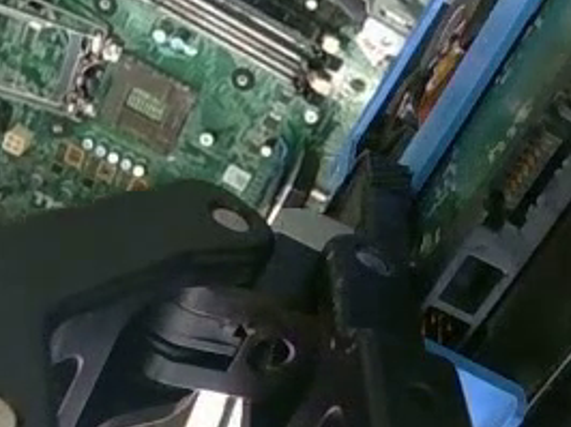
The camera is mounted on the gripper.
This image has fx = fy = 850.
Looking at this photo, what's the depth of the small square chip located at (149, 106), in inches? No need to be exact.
17
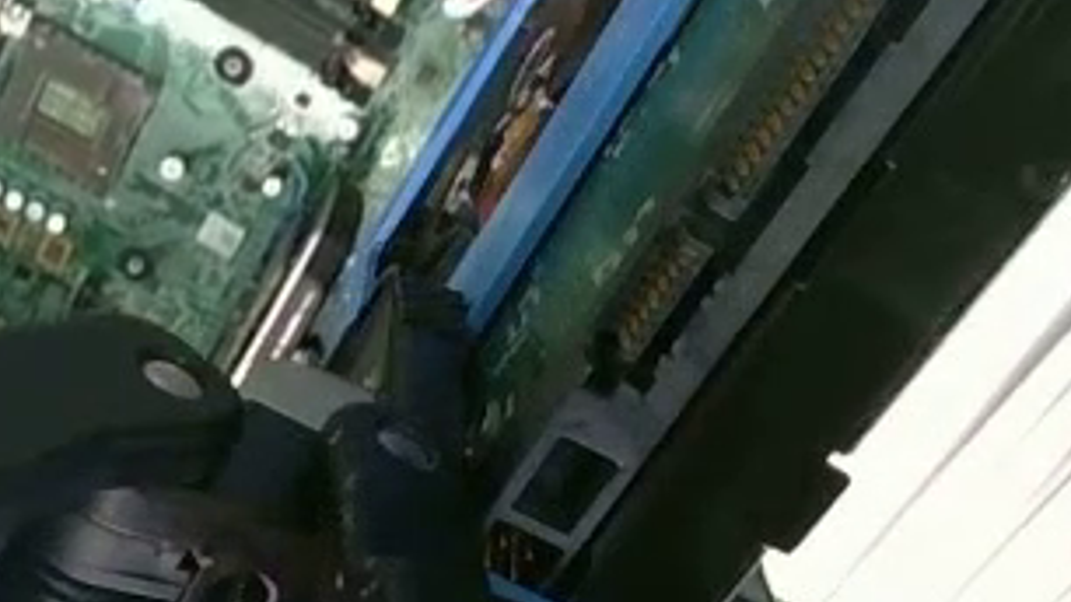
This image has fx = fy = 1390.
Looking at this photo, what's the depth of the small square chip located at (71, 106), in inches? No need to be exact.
17
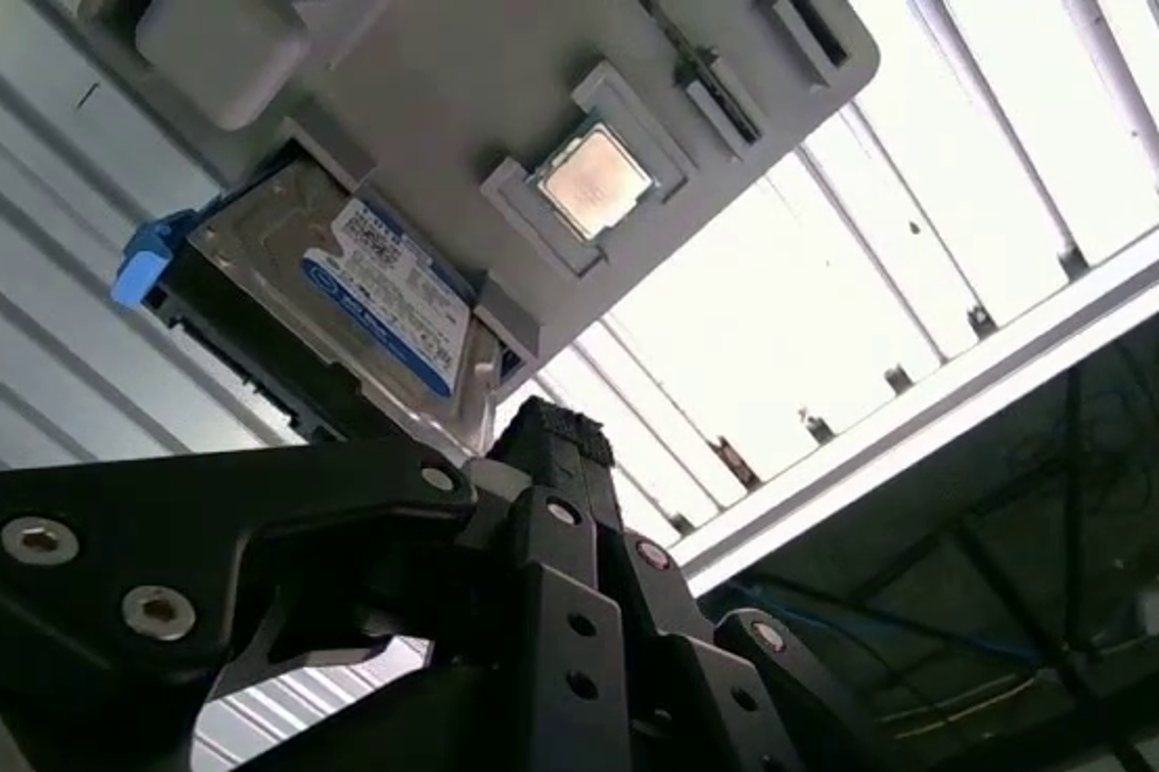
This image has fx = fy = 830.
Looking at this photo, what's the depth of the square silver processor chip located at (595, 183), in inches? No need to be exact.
12
